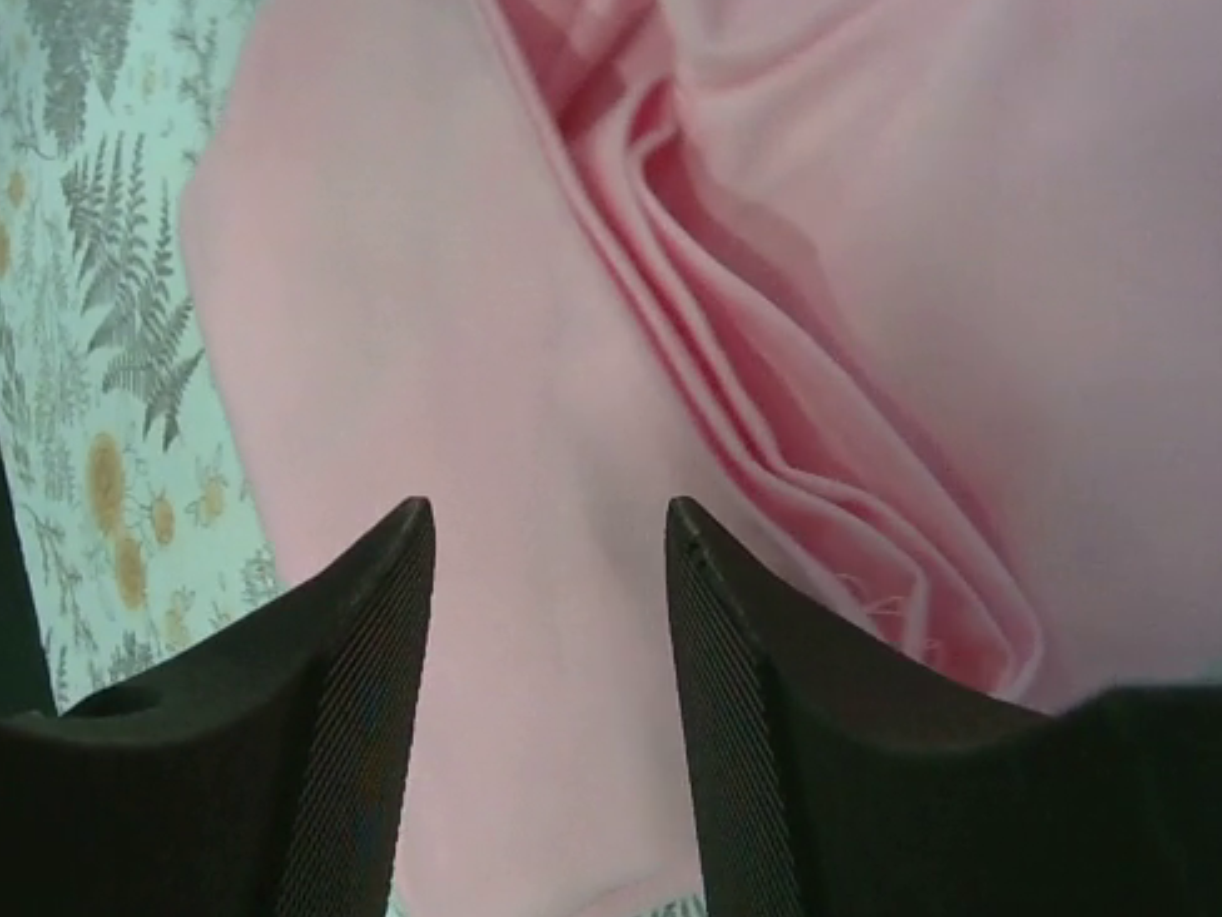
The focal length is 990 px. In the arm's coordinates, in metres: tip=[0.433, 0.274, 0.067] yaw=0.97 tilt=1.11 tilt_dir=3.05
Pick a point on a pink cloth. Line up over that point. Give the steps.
Pink cloth: pixel (847, 161)
Spot straight below the gripper: (692, 504)
Error right in the picture ≈ 0.033 m
Error up in the picture ≈ 0.055 m
Picture right, in the arm's axes = (cos(yaw), sin(yaw)) = (cos(0.97), sin(0.97)) = (0.565, 0.825)
Picture up, in the arm's axes = (-sin(yaw), cos(yaw)) = (-0.825, 0.565)
Move = error right · picture right + error up · picture up = 0.033 · (0.565, 0.825) + 0.055 · (-0.825, 0.565) = (-0.027, 0.058) m
Goal = tip + move = (0.433, 0.274) + (-0.027, 0.058) = (0.406, 0.332) m
Length of the move = √((-0.027)² + 0.058²) = 0.064 m
Lined up before the move (within 0.02 m)? 0.064 ≥ 0.02, so no
